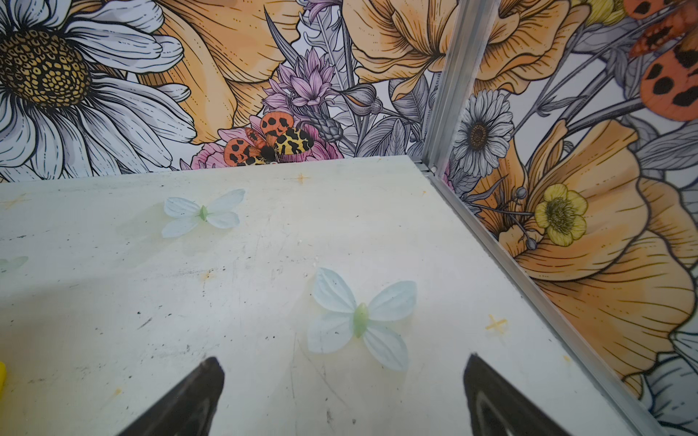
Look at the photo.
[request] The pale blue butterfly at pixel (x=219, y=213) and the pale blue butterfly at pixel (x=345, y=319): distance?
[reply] 217 mm
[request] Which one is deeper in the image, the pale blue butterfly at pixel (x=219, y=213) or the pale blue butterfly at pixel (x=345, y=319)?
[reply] the pale blue butterfly at pixel (x=219, y=213)
